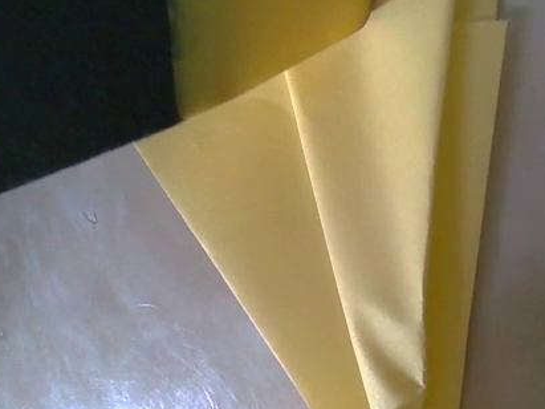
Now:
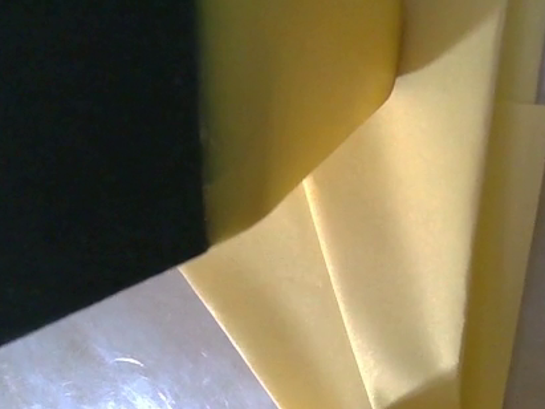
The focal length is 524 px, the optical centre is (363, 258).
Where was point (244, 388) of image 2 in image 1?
[250, 325]
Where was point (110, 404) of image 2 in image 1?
[132, 351]
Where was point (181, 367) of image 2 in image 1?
[194, 308]
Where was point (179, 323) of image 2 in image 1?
[193, 265]
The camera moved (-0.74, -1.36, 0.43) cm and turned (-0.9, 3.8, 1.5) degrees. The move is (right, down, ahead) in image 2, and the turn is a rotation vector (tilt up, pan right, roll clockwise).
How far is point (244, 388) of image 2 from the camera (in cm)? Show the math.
Same point in image 1: (250, 325)
Lens distortion: small
Corrected for the turn = (250, 325) rotated by (0.9, -3.8, -1.5) degrees = (215, 321)
Disparity in y = 321 - 388 = -67 px
Pixels from centre = 321 - 258 = 63 px
Depth = (focal length * move down - pixels from centre * move ahead) / disparity = (524 * (-1.36) - 63 * 0.43) / (-67) = (-712.64 - 27.09) / (-67) = -739.73 / (-67) = 11.0 cm
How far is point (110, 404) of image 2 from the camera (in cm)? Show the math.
Same point in image 1: (132, 351)
Lens distortion: small
Corrected for the turn = (132, 351) rotated by (0.9, -3.8, -1.5) degrees = (92, 352)
Disparity in y = 352 - 404 = -52 px
Pixels from centre = 352 - 258 = 94 px
Depth = (focal length * move down - pixels from centre * move ahead) / disparity = (524 * (-1.36) - 94 * 0.43) / (-52) = (-712.64 - 40.42) / (-52) = -753.06 / (-52) = 14.5 cm
